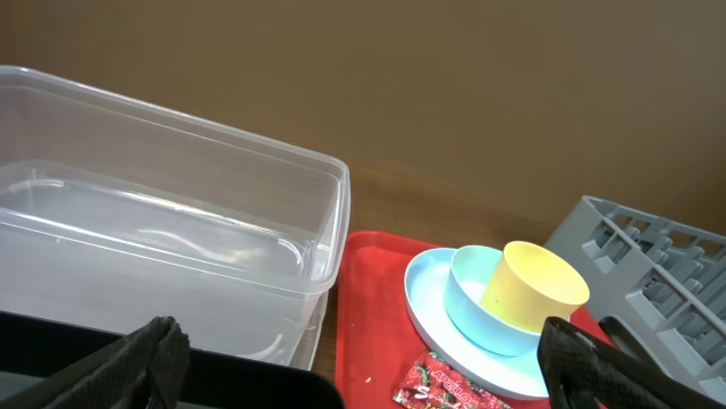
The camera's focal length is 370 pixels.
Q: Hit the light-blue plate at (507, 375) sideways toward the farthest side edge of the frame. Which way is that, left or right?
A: left
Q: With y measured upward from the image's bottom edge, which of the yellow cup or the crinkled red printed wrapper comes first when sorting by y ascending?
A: the crinkled red printed wrapper
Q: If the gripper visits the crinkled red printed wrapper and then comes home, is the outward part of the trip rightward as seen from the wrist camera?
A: yes
